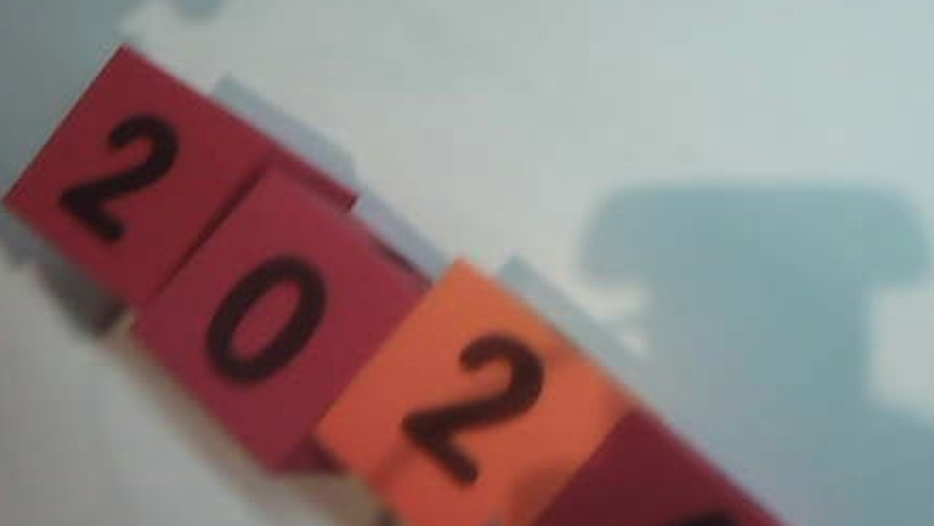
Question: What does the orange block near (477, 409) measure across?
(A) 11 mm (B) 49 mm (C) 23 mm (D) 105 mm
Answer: B

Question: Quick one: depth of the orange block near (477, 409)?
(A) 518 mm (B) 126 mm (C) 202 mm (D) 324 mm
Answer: C

